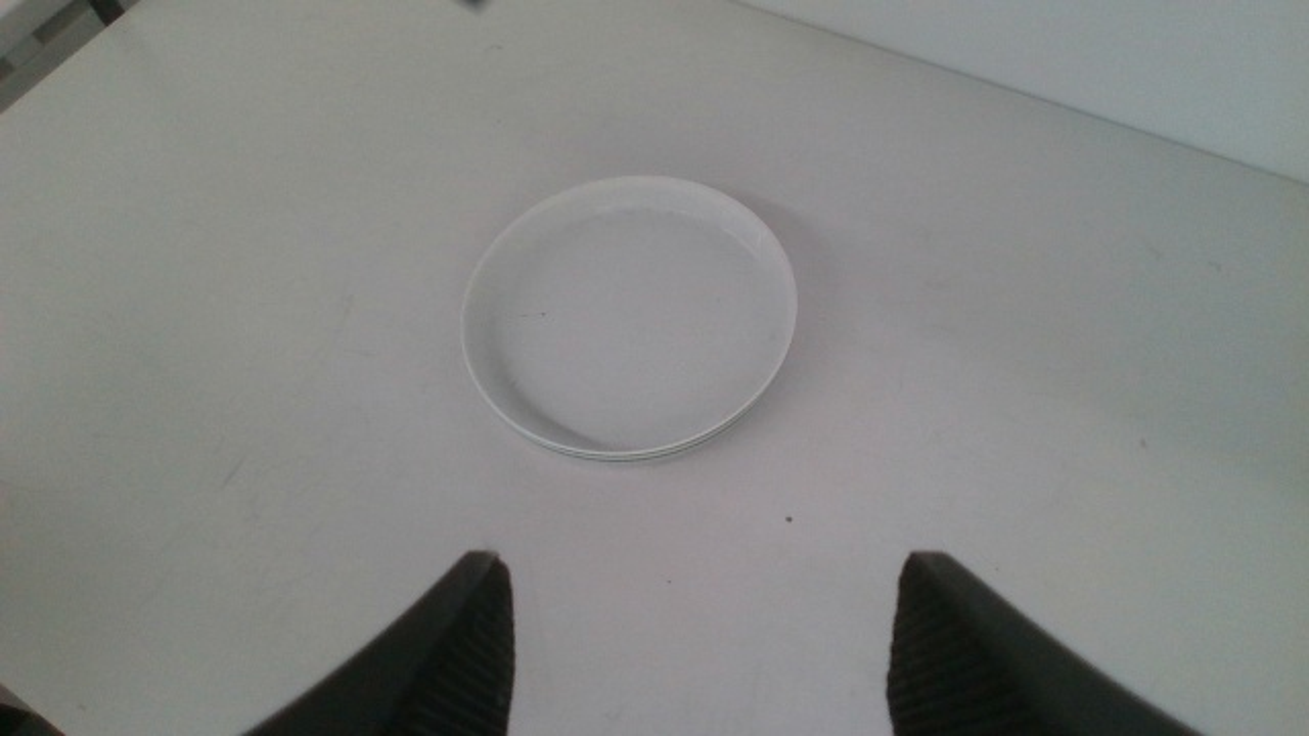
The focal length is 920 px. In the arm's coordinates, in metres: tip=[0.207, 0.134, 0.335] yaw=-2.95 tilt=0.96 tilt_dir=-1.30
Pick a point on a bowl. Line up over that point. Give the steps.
Bowl: pixel (628, 313)
Going straight down, the gripper lands: below the picture
Gap right in the picture: about -0.056 m
Gap up in the picture: about 0.286 m
Picture right, in the arm's axes = (cos(yaw), sin(yaw)) = (cos(-2.95), sin(-2.95)) = (-0.982, -0.190)
Picture up, in the arm's axes = (-sin(yaw), cos(yaw)) = (0.190, -0.982)
Move = gap right * picture right + gap up * picture up = -0.056 * (-0.982, -0.190) + 0.286 * (0.190, -0.982) = (0.109, -0.270) m
Target = tip + move = (0.207, 0.134) + (0.109, -0.270) = (0.316, -0.136) m
Length of the move = sqrt(0.109^2 + (-0.270)^2) = 0.291 m
Lined up to begin with (within 0.02 m)? 0.291 >= 0.02, so no
